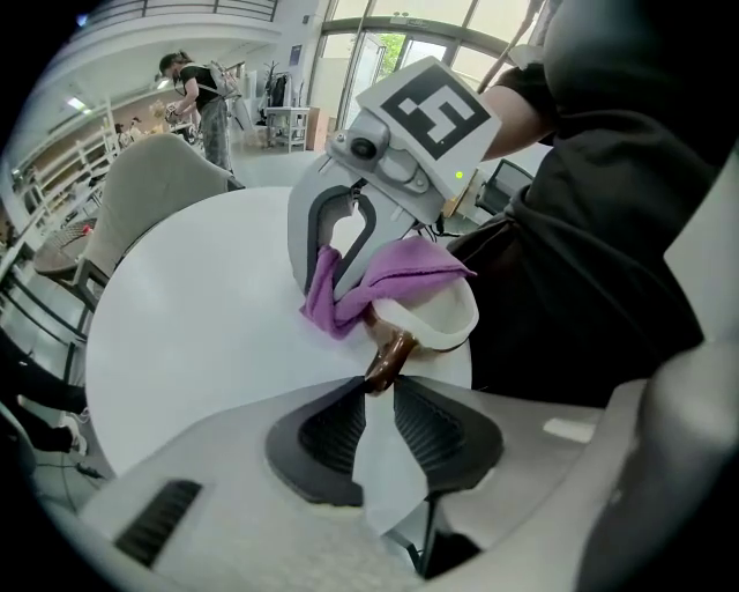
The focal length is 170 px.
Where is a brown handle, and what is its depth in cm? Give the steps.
Pixel: (383, 370)
Edge pixels: (369, 393), (407, 331)
Size in the image = √((407 − 369)² + (393 − 331)²) = 73 px
Physical size ≈ 4.9 cm
Distance from the camera = focal length × physical size / size in the image = 170 × 4.9 / 73 = 11.4 cm
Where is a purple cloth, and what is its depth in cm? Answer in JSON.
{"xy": [407, 268], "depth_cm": 11.0}
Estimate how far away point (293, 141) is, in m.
2.448
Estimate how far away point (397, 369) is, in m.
0.110
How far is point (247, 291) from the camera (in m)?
0.166
